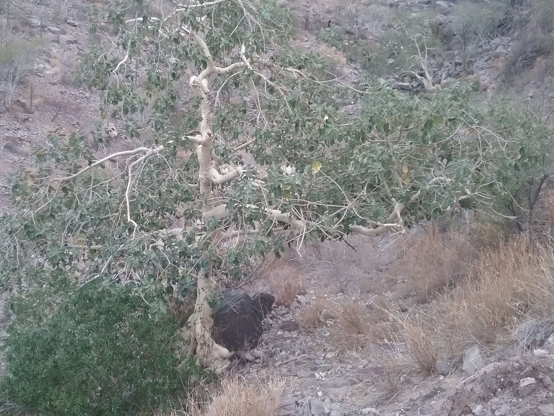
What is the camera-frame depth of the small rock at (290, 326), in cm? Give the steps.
Edge pixels: (279, 327), (299, 324)
Real span across the view ≈ 24.9 cm
Span in pixels = √((299 - 279)² + (327 - 324)²) = 20 px
Focal length ≈ 520 px
Distance from the camera = focal length · real span / span in pixels = 520 · 24.9 / 20 = 647.4 cm
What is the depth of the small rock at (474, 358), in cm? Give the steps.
Edge pixels: (472, 346), (472, 374)
Real span across the view ≈ 19.2 cm
Span in pixels = 374 - 346 = 28 px
Distance from the camera = focal length · real span / span in pixels = 520 · 19.2 / 28 = 356.6 cm
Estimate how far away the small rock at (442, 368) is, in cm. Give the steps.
Edge pixels: (435, 368), (453, 368)
Real span across the view ≈ 13.3 cm
Span in pixels = 453 - 435 = 18 px
Distance from the camera = focal length · real span / span in pixels = 520 · 13.3 / 18 = 384.2 cm
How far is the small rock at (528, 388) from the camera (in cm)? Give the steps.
Edge pixels: (518, 386), (537, 386)
Real span across the view ≈ 10.5 cm
Span in pixels = 537 - 518 = 19 px
Distance from the camera = focal length · real span / span in pixels = 520 · 10.5 / 19 = 287.4 cm
